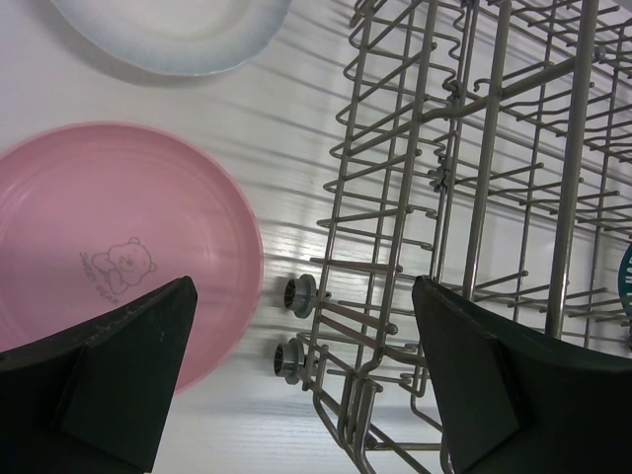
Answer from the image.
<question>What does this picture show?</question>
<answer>A robot gripper's dark fingers are seen above a white surface holding a pink plate, a pale plate and a grey wire rack with small wheels.</answer>
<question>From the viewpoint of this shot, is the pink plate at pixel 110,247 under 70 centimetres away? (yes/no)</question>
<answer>yes</answer>
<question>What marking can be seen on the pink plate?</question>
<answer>It has a small line drawing of a cartoon bear-like animal.</answer>
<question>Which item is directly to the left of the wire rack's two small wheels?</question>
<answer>The pink plate</answer>
